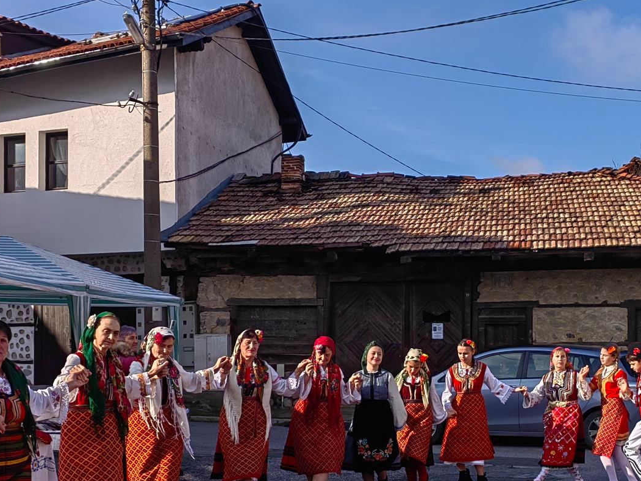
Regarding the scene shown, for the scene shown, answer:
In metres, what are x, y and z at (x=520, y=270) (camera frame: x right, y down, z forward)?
(3.87, 0.57, 16.74)

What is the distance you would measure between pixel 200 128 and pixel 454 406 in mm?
12480

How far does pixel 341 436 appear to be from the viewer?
7.83 meters

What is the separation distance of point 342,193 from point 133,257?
4.77m

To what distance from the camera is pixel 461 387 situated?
910 cm

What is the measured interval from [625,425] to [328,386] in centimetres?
333

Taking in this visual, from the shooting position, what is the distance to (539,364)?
1304cm

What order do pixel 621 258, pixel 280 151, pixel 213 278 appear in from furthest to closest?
pixel 280 151 → pixel 213 278 → pixel 621 258

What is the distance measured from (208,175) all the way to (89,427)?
15071mm

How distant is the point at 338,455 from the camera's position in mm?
7780

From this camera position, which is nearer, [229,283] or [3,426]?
[3,426]

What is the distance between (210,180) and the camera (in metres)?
20.8

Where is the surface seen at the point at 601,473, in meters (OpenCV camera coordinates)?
(3.45, 2.86, 10.30)

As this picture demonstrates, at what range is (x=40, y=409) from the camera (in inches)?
214

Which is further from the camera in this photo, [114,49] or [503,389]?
[114,49]

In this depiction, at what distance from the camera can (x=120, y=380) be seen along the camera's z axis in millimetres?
6099

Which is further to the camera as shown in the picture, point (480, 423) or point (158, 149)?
point (158, 149)

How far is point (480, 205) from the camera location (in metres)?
18.8

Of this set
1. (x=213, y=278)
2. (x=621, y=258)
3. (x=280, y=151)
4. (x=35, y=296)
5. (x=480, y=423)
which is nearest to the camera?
(x=480, y=423)

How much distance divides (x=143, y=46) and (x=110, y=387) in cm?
1042

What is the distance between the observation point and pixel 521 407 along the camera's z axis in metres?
12.8

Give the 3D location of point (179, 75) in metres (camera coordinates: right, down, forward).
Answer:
(-2.88, -3.38, 19.25)

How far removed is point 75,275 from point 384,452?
5.32 meters
